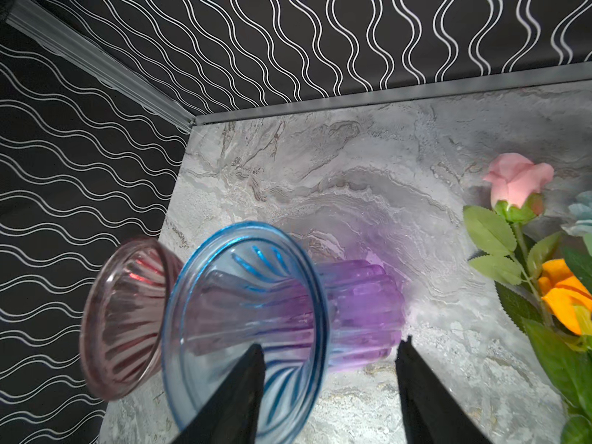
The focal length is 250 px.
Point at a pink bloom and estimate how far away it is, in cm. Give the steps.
Pixel: (516, 178)
Edge pixels: (517, 206), (519, 154)
Size in pixels = sqrt((519 - 517)^2 + (206 - 154)^2) = 52 px
Actual size ≈ 4.9 cm
Distance from the camera = focal length * actual size / size in pixels = 250 * 4.9 / 52 = 23.6 cm
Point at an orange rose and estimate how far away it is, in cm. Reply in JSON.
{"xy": [568, 298], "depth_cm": 20.7}
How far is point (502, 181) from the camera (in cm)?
25.0
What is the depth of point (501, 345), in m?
0.25
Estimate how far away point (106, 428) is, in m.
0.44
